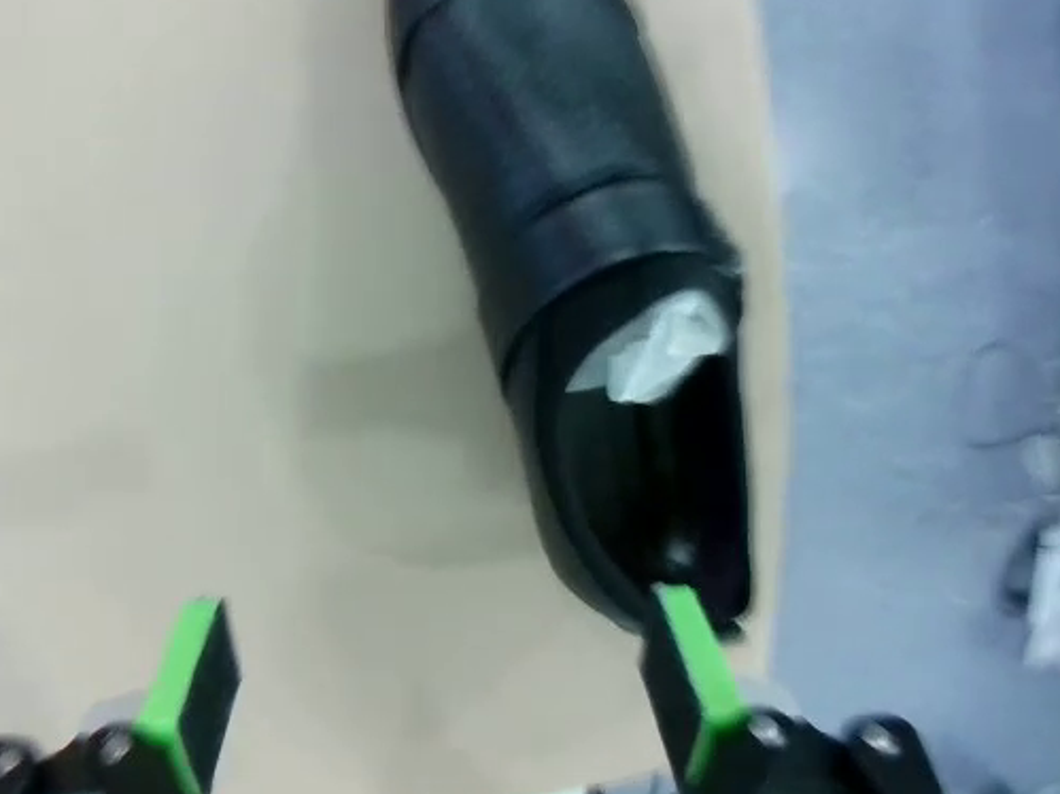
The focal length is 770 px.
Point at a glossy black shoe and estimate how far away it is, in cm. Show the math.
Pixel: (530, 90)
Endpoints: (474, 278), (701, 205)
Size in pixels = sqrt((701 - 474)**2 + (278 - 205)**2) = 238 px
Physical size ~ 6.6 cm
Distance = focal length * physical size / size in pixels = 770 * 6.6 / 238 = 21.4 cm
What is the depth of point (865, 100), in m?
1.128
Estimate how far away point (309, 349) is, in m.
0.275
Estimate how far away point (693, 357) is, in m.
0.205
